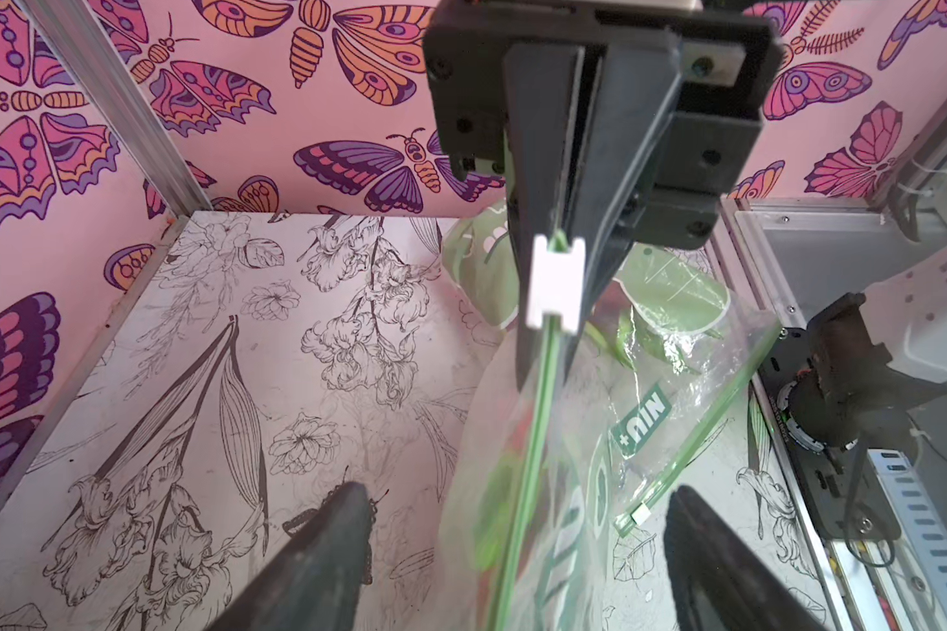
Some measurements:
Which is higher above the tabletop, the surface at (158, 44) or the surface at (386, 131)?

The surface at (158, 44) is higher.

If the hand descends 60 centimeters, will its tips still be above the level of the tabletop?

No.

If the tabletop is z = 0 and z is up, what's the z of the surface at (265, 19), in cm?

Its height is 22.5 centimeters.

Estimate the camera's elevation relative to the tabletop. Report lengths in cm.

It's 43.4 centimeters up.

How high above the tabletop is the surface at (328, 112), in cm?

It's 12.3 centimeters up.

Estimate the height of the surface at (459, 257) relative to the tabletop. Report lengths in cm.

It's 7.4 centimeters up.

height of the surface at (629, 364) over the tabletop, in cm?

It's 8.4 centimeters up.

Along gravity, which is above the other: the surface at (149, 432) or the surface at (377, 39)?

It's the surface at (377, 39).

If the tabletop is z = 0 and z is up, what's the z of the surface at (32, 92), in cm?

It's 18.7 centimeters up.

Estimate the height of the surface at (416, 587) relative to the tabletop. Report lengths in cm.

Its height is 0.0 centimeters.

